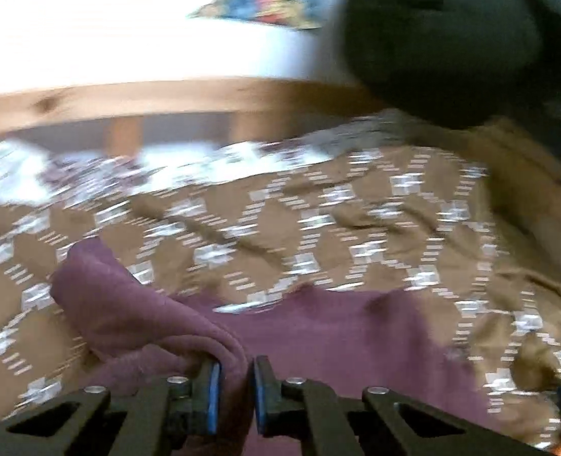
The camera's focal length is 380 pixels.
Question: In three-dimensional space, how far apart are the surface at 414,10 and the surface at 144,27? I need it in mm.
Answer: Best guess: 385 mm.

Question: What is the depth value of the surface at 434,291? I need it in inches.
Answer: The camera is 16.8 in from the surface at 434,291.

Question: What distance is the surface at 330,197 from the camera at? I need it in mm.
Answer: Maybe 501 mm.

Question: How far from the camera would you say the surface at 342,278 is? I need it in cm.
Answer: Maybe 43.5 cm.

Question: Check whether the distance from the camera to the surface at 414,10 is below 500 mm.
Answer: yes

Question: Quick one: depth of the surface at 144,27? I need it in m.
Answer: Roughly 0.500 m from the viewpoint.

